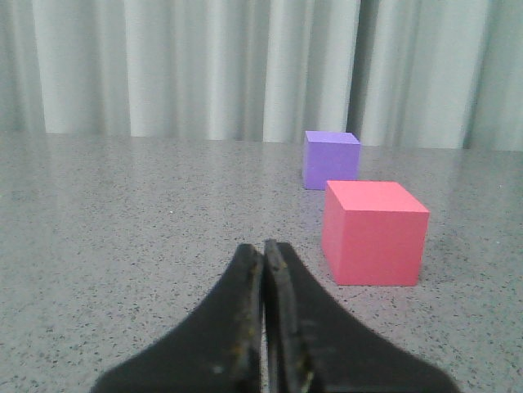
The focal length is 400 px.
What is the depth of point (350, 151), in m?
0.472
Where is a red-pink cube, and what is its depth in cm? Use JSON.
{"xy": [374, 223], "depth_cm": 28.2}
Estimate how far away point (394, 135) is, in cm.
74.8
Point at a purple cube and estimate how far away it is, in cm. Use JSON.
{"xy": [331, 153], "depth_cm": 47.3}
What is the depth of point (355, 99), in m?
0.722
